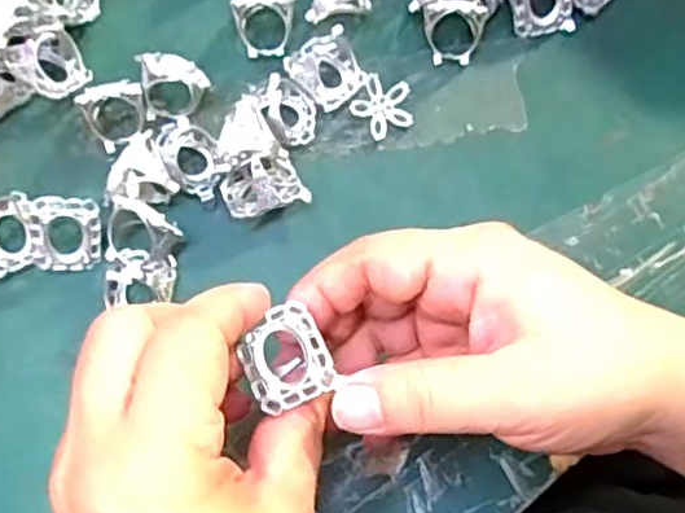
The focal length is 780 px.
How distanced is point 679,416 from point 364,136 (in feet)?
0.558

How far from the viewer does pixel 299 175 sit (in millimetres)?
325

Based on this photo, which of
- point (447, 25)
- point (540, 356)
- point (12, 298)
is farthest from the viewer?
point (447, 25)

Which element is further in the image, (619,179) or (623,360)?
(619,179)

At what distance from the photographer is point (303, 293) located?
244 mm

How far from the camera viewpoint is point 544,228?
32.0 centimetres

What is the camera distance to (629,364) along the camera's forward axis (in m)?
0.219

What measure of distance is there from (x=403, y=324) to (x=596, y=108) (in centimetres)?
13.9

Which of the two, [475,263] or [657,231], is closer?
[475,263]

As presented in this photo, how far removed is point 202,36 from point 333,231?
104mm

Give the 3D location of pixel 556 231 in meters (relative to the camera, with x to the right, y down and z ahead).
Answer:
(0.088, -0.010, 0.320)

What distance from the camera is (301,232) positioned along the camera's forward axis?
0.319 meters

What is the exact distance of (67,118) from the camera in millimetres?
336

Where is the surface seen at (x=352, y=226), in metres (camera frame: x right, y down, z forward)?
(0.004, -0.012, 0.319)

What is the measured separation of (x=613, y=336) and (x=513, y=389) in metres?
0.035

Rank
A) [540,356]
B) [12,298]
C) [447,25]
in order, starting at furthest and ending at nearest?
1. [447,25]
2. [12,298]
3. [540,356]

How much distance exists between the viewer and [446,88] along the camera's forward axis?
33.7 centimetres

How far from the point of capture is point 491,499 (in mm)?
285

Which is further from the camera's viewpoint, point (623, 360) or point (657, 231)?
point (657, 231)

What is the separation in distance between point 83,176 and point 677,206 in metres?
0.246

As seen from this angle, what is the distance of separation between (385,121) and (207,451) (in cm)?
17.9

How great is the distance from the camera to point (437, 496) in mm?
285

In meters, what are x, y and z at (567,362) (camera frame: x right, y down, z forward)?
(0.064, 0.030, 0.216)
